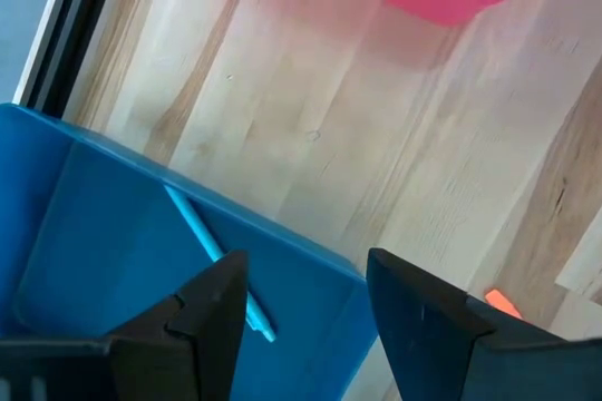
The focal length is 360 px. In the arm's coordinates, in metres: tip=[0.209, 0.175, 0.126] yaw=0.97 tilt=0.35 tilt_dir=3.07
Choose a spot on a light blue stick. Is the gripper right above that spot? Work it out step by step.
Light blue stick: at (258, 321)
Spot straight below the gripper: (334, 222)
Gap right in the picture ≈ -0.052 m
Gap up in the picture ≈ -0.069 m
Picture right, in the arm's axes = (cos(yaw), sin(yaw)) = (cos(0.97), sin(0.97)) = (0.565, 0.825)
Picture up, in the arm's axes = (-sin(yaw), cos(yaw)) = (-0.825, 0.565)
Move = gap right × picture right + gap up × picture up = -0.052 × (0.565, 0.825) + (-0.069) × (-0.825, 0.565) = (0.028, -0.082) m
Goal = tip + move = (0.209, 0.175) + (0.028, -0.082) = (0.237, 0.093) m
Length of the move = √(0.028² + (-0.082)²) = 0.087 m
Lined up (within 0.02 m)? 0.087 ≥ 0.02, so no
